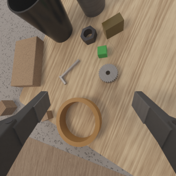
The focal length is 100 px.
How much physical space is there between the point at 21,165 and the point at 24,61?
5.788 ft

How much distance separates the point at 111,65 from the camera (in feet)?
0.62

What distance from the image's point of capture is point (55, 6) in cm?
16.9

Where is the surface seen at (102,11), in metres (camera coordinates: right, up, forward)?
(0.035, 0.182, 0.226)

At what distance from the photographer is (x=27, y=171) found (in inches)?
51.16

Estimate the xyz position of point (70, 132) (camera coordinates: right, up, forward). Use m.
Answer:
(-0.038, -0.099, 0.210)

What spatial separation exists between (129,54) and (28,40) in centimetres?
25.6

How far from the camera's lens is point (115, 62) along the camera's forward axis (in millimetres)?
201

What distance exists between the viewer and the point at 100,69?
0.638ft

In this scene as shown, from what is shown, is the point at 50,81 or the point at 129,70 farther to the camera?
the point at 50,81

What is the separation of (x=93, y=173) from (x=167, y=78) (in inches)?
50.80

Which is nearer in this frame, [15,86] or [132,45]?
[132,45]

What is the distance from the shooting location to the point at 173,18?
178mm

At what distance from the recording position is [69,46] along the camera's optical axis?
0.24 meters

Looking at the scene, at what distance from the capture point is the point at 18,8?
182mm

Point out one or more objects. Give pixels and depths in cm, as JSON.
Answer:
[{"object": "block", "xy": [113, 26], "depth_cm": 18.3}, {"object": "gear", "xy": [107, 70], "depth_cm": 19.0}, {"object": "cup", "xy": [44, 17], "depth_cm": 16.8}, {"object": "nut", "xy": [87, 32], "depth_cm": 22.3}, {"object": "cube", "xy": [102, 51], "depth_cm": 19.3}, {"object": "hex key", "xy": [68, 71], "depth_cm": 22.7}]

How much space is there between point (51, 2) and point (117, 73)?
16.6cm

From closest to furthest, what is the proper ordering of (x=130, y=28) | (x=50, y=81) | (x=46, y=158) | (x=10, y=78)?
(x=130, y=28) < (x=50, y=81) < (x=10, y=78) < (x=46, y=158)
